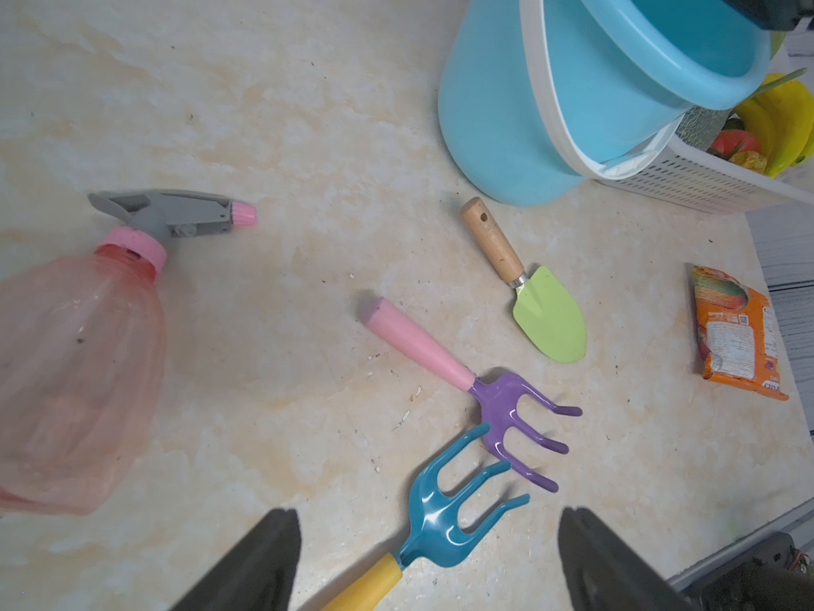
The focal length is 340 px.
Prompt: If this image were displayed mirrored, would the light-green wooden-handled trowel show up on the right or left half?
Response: left

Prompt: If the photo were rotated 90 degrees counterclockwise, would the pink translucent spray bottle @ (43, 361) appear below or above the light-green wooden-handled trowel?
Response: below

